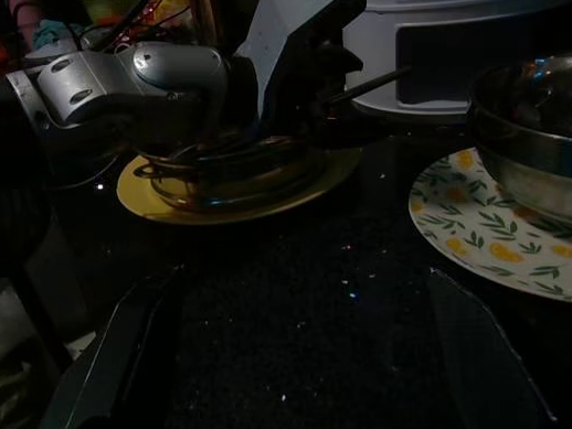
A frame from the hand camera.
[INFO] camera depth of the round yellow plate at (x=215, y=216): 12.6 in
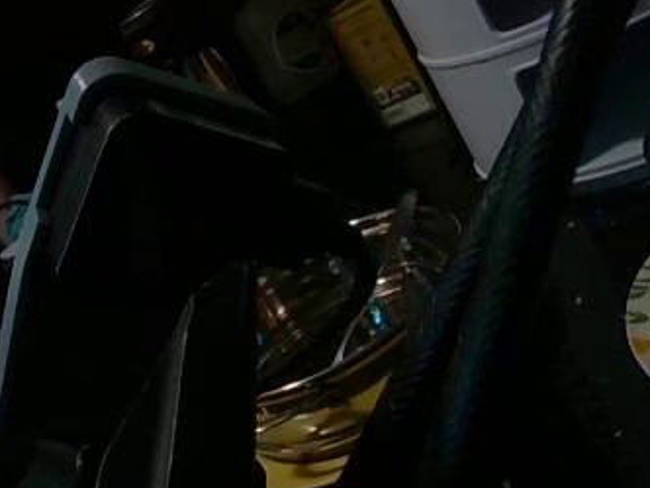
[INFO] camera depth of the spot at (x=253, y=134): 6.3 in
